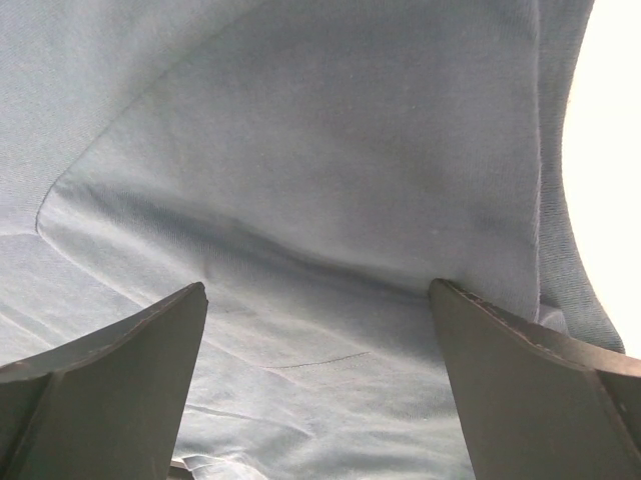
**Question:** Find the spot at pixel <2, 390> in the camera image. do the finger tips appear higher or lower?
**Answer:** Higher.

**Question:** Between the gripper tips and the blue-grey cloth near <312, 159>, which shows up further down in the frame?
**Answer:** The gripper tips.

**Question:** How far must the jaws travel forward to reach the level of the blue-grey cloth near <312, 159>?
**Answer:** 2.3 cm.

